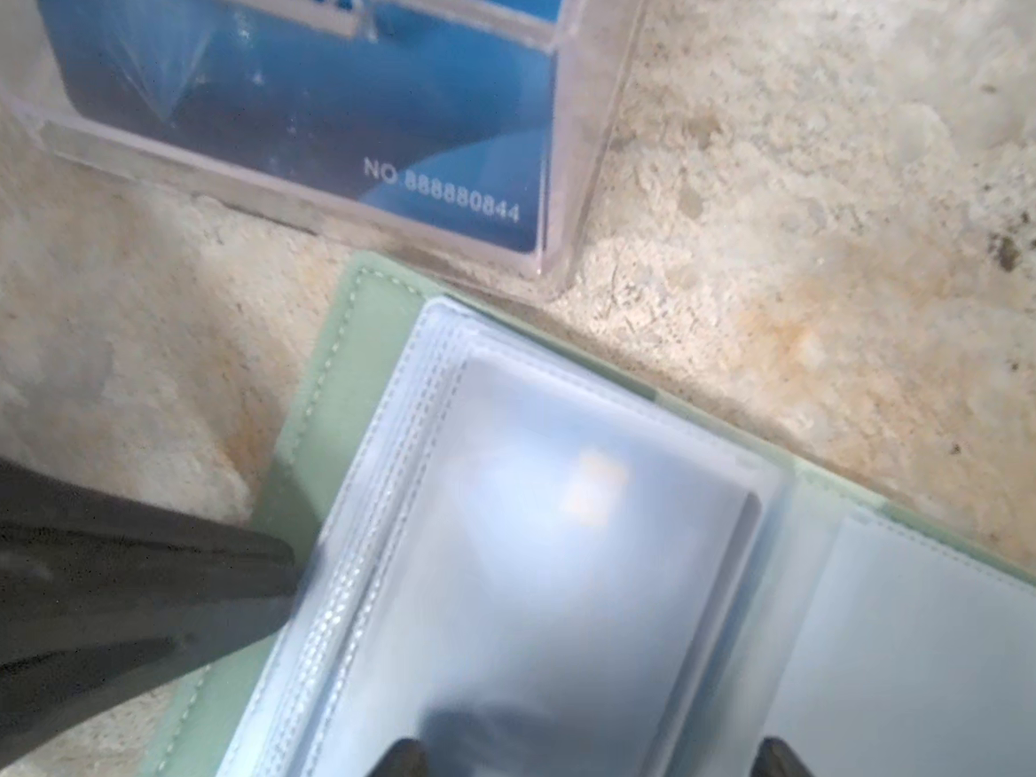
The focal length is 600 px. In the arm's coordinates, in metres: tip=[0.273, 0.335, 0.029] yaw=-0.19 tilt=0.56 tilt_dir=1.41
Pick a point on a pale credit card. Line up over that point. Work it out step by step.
Pale credit card: at (569, 596)
Where the gripper would land: (570, 768)
Offset right in the picture ≈ 0.000 m
Offset up in the picture ≈ 0.025 m
Picture right, in the arm's axes = (cos(yaw), sin(yaw)) = (cos(-0.19), sin(-0.19)) = (0.982, -0.189)
Picture up, in the arm's axes = (-sin(yaw), cos(yaw)) = (0.189, 0.982)
Move = offset right · picture right + offset up · picture up = 0.000 · (0.982, -0.189) + 0.025 · (0.189, 0.982) = (0.005, 0.025) m
Goal = tip + move = (0.273, 0.335) + (0.005, 0.025) = (0.278, 0.360) m
Distance to move = √(0.005² + 0.025²) = 0.025 m
Lined up already (within 0.02 m)? 0.025 ≥ 0.02, so no
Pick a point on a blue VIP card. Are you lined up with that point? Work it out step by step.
Blue VIP card: at (310, 90)
Where the gripper would land: (570, 768)
Offset right in the picture ≈ -0.038 m
Offset up in the picture ≈ 0.100 m
Picture right, in the arm's axes = (cos(yaw), sin(yaw)) = (cos(-0.19), sin(-0.19)) = (0.982, -0.189)
Picture up, in the arm's axes = (-sin(yaw), cos(yaw)) = (0.189, 0.982)
Move = offset right · picture right + offset up · picture up = -0.038 · (0.982, -0.189) + 0.100 · (0.189, 0.982) = (-0.018, 0.105) m
Goal = tip + move = (0.273, 0.335) + (-0.018, 0.105) = (0.255, 0.440) m
Distance to move = √((-0.018)² + 0.105²) = 0.107 m
Lined up (within 0.02 m)? 0.107 ≥ 0.02, so no
